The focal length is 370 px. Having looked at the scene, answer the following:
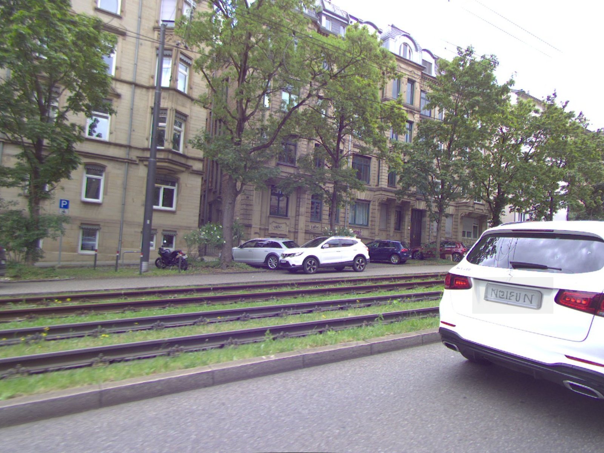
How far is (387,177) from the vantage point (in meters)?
33.8

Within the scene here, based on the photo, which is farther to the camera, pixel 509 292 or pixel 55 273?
pixel 55 273

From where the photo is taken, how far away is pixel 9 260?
10432 millimetres

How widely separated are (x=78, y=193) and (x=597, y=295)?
72.3ft

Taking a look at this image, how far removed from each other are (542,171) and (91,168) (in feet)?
96.8

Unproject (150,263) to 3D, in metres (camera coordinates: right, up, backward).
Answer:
(-7.67, -1.81, -18.72)

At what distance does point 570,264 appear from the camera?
2654mm

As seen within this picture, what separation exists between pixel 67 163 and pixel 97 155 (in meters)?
6.97

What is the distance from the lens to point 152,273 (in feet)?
47.6

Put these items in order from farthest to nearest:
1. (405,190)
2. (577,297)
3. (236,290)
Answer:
1. (405,190)
2. (236,290)
3. (577,297)

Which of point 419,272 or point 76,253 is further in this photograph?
point 76,253

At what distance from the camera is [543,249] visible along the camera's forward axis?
263 centimetres

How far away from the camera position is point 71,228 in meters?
19.2

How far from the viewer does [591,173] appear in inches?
1163

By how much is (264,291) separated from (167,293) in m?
2.25

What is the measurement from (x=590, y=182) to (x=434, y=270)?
136 feet

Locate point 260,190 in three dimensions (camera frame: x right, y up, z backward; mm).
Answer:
(-2773, 2309, -24742)

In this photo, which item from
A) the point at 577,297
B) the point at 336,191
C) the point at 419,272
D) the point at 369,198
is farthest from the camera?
the point at 369,198

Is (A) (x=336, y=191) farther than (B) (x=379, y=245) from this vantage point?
No

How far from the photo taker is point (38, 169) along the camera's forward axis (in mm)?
13328

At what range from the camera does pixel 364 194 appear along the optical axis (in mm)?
29510

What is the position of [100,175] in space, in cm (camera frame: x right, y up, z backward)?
(-1104, 267, -2027)

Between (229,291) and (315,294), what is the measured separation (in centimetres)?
198
